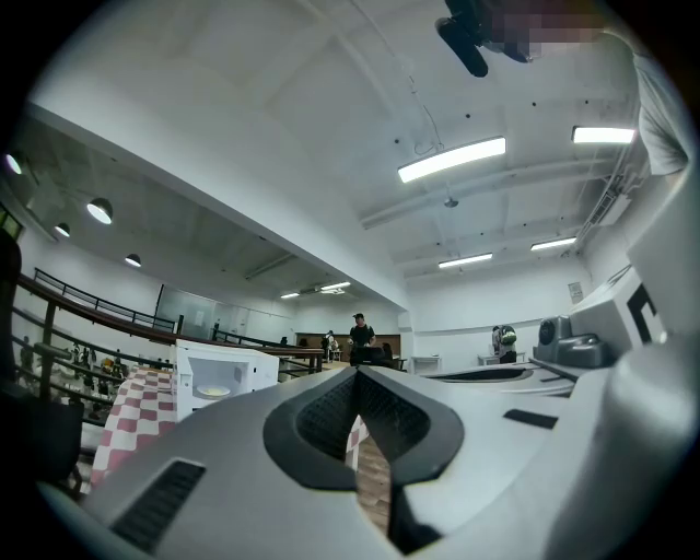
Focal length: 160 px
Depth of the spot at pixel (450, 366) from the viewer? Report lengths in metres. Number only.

4.00

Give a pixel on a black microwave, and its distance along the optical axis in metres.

Black microwave not found

